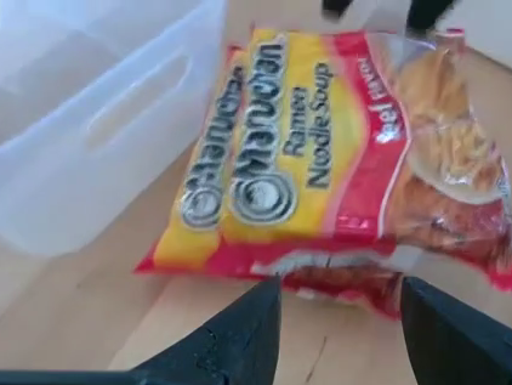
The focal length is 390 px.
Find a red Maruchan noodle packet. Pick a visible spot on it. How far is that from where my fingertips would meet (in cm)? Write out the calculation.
Where the fingertips would meet: pixel (339, 291), depth: about 11.0 cm
Red Maruchan noodle packet: pixel (346, 174), depth: about 14.8 cm
Forward = object depth - fingertip depth = 14.8 - 11.0 = 3.8 cm
Right of the fingertips: about 0.6 cm
Down from the fingertips: about -3.7 cm
Straight-line distance = sqrt(forward^2 + right^2 + down^2) = sqrt(3.8^2 + 0.6^2 + (-3.7)^2) = 5.3 cm
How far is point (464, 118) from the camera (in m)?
0.16
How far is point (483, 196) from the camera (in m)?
0.15
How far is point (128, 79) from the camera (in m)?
0.14
